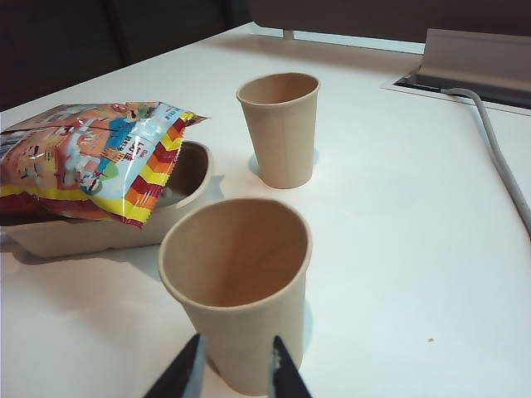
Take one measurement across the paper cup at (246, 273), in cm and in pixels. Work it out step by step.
True size ~ 10.5 cm
Edge pixels: (205, 206), (301, 360)
Size in the image = sqrt((301 - 205)**2 + (360 - 206)**2) = 181 px
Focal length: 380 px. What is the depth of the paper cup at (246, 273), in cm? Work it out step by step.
Depth = focal length * true size / size in the image = 380 * 10.5 / 181 = 22.0 cm
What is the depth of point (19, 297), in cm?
29.5
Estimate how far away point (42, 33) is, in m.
2.509
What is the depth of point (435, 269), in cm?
27.3
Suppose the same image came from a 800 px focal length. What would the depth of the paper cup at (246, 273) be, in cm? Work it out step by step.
Depth = focal length * true size / size in the image = 800 * 10.5 / 181 = 46.4 cm
